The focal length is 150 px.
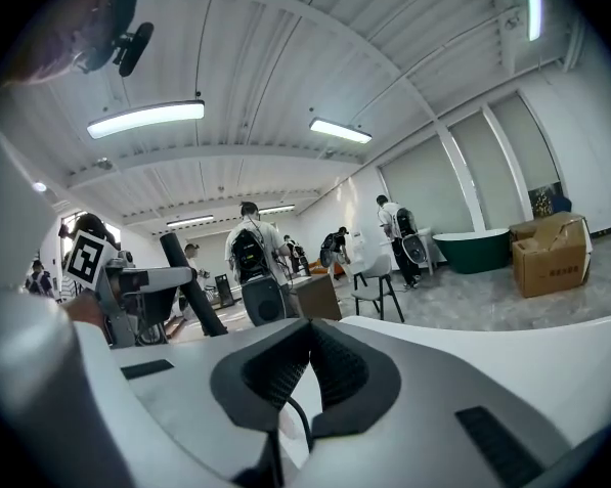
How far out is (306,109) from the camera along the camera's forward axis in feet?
5.574

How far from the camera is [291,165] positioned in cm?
301.2

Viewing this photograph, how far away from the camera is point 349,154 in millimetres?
3076

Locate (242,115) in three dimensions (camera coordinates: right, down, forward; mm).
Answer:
(-780, -1556, 1514)

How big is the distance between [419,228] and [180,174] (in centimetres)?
455.5

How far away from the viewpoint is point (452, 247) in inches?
69.64

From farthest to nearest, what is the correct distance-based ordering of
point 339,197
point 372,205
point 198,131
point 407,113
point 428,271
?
1. point 339,197
2. point 372,205
3. point 428,271
4. point 407,113
5. point 198,131

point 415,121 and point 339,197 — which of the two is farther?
point 339,197

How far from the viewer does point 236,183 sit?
3.134 m

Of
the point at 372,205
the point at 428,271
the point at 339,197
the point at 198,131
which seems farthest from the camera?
the point at 339,197

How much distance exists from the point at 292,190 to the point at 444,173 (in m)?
3.681

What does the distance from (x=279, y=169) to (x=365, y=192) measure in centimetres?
207.8

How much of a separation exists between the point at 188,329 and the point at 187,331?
0.175m

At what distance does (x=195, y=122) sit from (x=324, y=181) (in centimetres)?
345.3

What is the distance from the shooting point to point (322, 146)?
2.628 m

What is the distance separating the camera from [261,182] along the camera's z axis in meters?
3.410

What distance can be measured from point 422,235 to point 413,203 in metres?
0.828

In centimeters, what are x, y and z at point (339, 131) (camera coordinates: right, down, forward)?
(45.1, -155.0, 185.4)

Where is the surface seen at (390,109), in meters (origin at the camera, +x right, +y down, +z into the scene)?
(1.311, -2.121, 1.816)

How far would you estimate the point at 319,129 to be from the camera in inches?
68.95

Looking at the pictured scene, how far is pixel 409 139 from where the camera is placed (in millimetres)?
2371

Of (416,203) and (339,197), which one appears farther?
(339,197)

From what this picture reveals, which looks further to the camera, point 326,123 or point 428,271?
point 428,271
